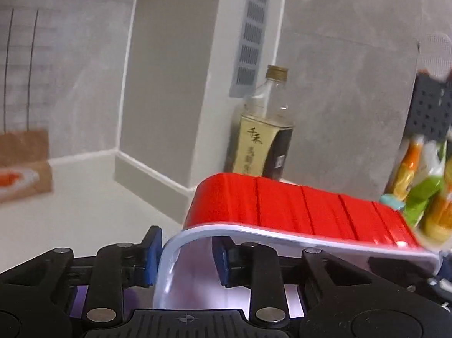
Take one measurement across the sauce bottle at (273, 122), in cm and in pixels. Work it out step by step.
Actual size ≈ 8.4 cm
Edges: (240, 117), (293, 125)
Size in the image = √((293 - 240)² + (125 - 117)²) = 54 px
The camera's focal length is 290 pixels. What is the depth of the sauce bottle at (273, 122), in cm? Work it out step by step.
Depth = focal length × actual size / size in the image = 290 × 8.4 / 54 = 45.1 cm
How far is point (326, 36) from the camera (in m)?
0.432
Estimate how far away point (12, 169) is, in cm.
40.2
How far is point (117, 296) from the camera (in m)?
0.068
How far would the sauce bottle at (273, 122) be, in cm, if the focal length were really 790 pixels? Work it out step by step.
Depth = focal length × actual size / size in the image = 790 × 8.4 / 54 = 122.9 cm
